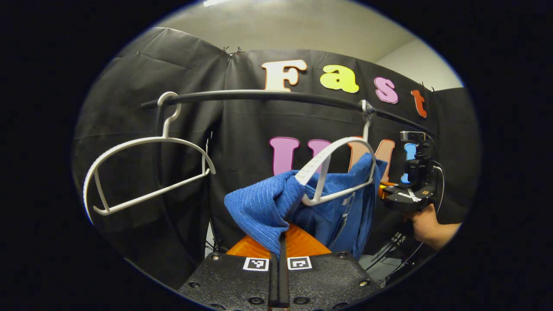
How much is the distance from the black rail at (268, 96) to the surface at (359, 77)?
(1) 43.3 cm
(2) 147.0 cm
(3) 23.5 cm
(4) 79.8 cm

4

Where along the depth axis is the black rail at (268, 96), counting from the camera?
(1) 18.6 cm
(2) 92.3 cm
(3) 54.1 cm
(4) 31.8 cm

1

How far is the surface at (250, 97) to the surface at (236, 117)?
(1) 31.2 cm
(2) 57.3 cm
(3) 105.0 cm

2

